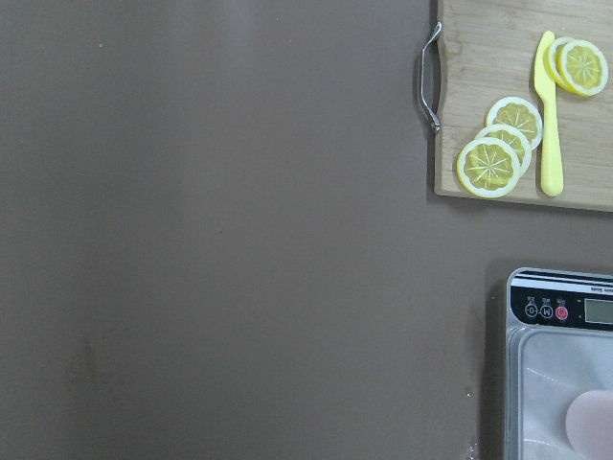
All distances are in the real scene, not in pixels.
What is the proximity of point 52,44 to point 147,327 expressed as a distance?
0.278 meters

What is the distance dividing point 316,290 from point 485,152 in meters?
0.202

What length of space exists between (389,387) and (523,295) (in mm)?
146

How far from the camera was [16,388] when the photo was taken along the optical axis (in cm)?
36.4

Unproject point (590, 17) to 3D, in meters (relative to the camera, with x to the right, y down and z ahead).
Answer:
(0.297, -0.225, 0.463)

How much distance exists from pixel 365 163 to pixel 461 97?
0.113 meters

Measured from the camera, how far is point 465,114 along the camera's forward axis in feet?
1.403

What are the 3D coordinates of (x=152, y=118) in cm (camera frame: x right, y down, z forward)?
(-14.3, -10.6, 41.3)

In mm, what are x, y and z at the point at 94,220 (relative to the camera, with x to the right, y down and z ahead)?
(-187, -10, 393)

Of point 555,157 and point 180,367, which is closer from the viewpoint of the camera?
point 180,367

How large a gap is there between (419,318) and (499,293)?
0.083 metres

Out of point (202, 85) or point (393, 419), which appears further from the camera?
point (202, 85)

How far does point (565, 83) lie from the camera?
43.6cm

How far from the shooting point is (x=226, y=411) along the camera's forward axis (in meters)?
0.379

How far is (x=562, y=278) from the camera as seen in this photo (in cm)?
40.8

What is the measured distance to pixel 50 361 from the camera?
371 millimetres

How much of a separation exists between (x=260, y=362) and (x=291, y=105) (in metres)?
0.240

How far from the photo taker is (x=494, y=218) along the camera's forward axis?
43.3 cm

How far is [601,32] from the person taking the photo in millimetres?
461

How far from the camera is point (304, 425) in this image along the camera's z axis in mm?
384

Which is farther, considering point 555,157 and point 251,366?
point 555,157
